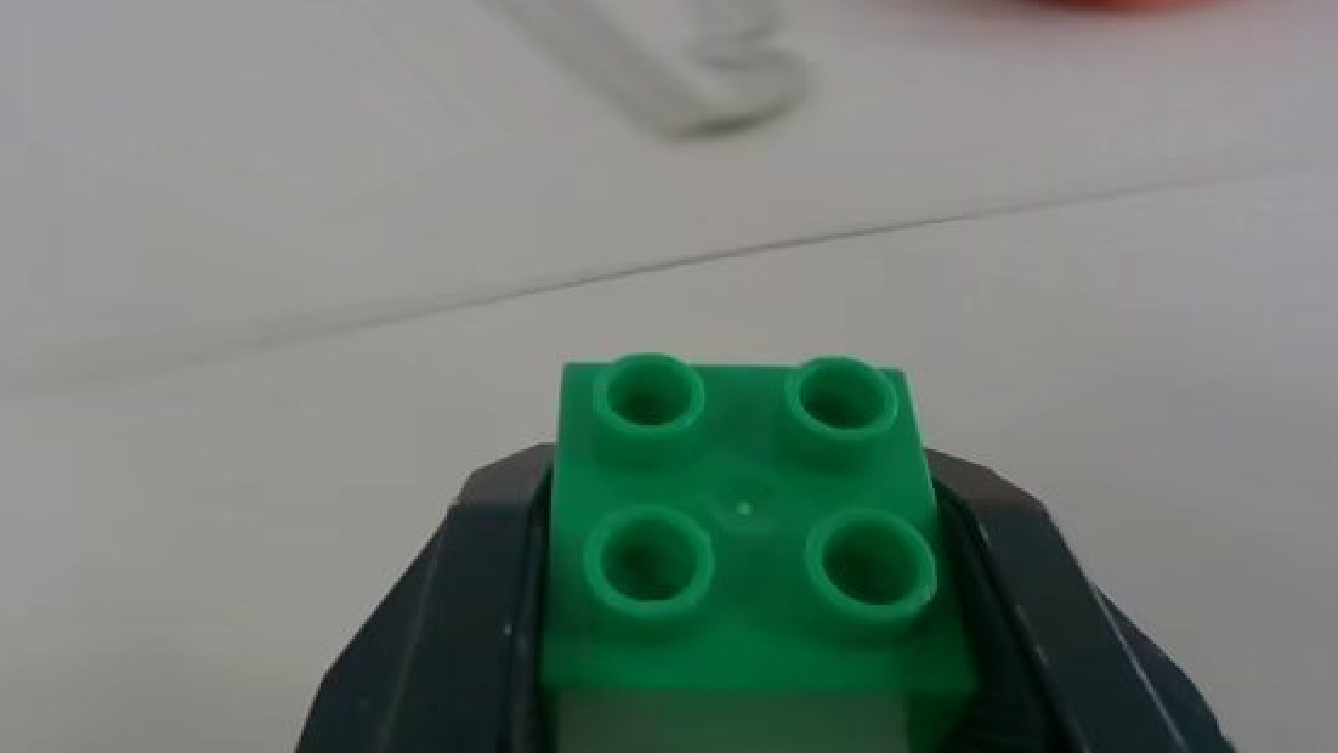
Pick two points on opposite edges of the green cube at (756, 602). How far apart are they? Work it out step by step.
Physical size ~ 3.1 cm
Endpoints: (548, 600), (956, 605)
Apparent size = sqrt((956 - 548)**2 + (605 - 600)**2) = 408 px
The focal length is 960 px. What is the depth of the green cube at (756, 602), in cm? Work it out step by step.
Distance = focal length * physical size / apparent size = 960 * 3.1 / 408 = 7.3 cm
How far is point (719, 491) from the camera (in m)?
0.079
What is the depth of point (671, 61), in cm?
37.1
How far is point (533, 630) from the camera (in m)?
0.069
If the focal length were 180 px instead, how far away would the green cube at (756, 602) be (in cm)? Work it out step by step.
Distance = focal length * physical size / apparent size = 180 * 3.1 / 408 = 1.4 cm
